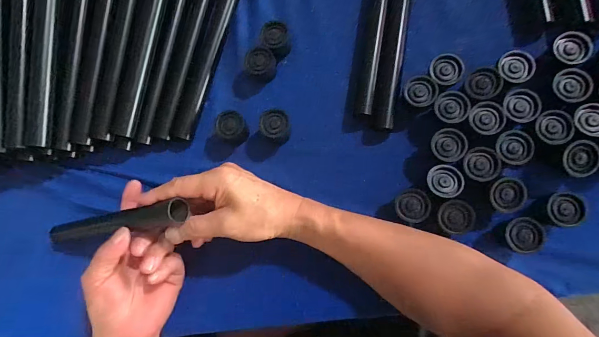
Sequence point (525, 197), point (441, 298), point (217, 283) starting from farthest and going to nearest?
point (217, 283) > point (525, 197) > point (441, 298)

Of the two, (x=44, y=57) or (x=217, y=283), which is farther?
(x=217, y=283)

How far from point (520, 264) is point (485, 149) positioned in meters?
0.412

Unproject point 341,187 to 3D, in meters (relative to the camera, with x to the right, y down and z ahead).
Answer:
(0.050, 0.023, 0.375)

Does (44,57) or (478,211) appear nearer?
(478,211)

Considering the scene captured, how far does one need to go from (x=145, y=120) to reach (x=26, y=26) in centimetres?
17.2

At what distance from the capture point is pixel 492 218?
32.3 cm

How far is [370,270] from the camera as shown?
0.311 metres

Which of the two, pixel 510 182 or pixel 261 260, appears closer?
pixel 510 182

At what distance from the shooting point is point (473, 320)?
0.268 meters

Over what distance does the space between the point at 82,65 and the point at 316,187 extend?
32.9 cm

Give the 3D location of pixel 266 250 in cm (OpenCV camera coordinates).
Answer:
(-5.1, 12.6, 48.7)

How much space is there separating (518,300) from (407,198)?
0.410ft

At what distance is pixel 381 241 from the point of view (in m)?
0.302

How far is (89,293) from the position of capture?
310mm

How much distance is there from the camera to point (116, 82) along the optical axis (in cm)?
38.8

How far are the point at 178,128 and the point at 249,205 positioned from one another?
167mm

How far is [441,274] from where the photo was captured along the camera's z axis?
281 mm

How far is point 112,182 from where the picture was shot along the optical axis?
0.419m

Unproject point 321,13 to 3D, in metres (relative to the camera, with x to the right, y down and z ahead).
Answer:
(0.028, -0.197, 0.405)

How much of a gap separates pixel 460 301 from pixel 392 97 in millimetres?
216

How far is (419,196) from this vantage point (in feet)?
1.083

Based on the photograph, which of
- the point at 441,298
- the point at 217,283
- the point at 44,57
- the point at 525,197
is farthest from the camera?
the point at 217,283
